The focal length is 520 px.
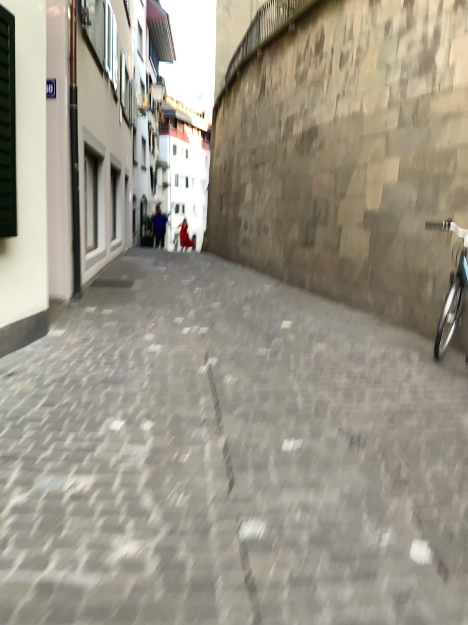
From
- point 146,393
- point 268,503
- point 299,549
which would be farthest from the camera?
point 146,393

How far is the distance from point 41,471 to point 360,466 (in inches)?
60.2

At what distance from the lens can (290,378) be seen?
3902 millimetres

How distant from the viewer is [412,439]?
2891 mm

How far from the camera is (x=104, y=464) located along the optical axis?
249 cm

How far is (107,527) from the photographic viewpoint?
6.59ft

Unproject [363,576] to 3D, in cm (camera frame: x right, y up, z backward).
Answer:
(45, -94, -181)

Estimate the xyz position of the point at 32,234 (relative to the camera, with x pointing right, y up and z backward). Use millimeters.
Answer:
(-1624, 574, -4191)

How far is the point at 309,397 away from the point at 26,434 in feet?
5.87

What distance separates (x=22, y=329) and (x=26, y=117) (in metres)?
1.66

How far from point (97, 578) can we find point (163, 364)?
2.47 metres

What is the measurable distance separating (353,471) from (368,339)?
2.40m

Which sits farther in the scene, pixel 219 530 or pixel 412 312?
pixel 412 312

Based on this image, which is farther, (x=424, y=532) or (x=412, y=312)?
(x=412, y=312)

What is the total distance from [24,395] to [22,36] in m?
2.63

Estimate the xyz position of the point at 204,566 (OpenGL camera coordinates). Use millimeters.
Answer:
(-100, -924, -1843)

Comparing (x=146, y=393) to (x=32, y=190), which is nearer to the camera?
(x=146, y=393)

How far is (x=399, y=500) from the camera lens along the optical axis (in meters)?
2.30

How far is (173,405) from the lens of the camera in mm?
3336

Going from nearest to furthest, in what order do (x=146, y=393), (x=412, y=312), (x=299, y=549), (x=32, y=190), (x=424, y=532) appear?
(x=299, y=549) → (x=424, y=532) → (x=146, y=393) → (x=32, y=190) → (x=412, y=312)

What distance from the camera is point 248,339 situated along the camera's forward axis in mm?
4895

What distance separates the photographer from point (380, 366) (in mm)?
4141

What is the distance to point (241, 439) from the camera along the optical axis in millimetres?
2883
